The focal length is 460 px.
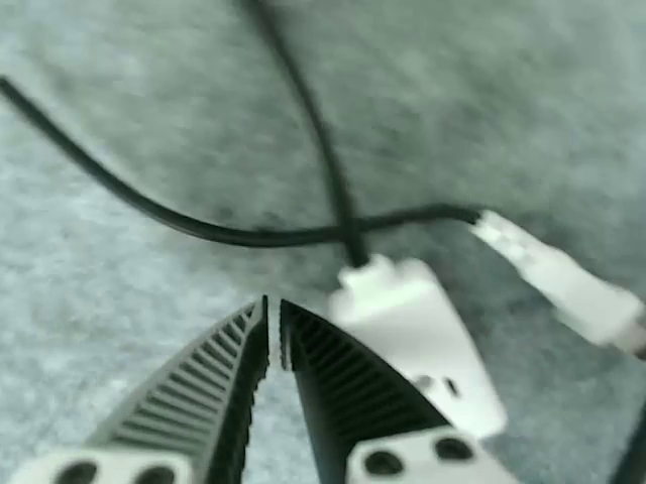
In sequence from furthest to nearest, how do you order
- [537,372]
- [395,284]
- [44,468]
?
[537,372] > [395,284] > [44,468]

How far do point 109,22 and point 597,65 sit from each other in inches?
4.15

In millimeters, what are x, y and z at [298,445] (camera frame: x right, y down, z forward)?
(-4, 60, 132)

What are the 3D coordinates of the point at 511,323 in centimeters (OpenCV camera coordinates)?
(5.1, 2.2, 11.9)

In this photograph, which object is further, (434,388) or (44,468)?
(434,388)

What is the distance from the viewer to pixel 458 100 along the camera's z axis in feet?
0.335

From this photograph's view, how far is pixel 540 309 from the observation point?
117 millimetres

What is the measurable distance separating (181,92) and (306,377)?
69 mm

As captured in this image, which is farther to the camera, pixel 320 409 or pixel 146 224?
pixel 146 224

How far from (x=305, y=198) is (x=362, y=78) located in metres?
0.030

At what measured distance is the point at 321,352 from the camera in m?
0.101

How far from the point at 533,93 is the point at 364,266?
0.175 ft

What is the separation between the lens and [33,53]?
0.333 feet

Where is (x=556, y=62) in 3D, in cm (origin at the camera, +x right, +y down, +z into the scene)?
(5.3, -3.8, 9.9)

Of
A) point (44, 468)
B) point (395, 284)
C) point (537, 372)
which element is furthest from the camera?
point (537, 372)

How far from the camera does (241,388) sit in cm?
9.3

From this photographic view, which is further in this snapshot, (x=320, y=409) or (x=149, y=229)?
(x=149, y=229)

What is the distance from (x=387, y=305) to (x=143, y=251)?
62 mm

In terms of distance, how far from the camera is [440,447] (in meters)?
0.075

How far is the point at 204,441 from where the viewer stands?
77mm

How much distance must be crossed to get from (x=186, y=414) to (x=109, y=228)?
5.4 centimetres

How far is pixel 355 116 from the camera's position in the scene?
0.341 ft

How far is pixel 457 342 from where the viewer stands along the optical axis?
0.100 m
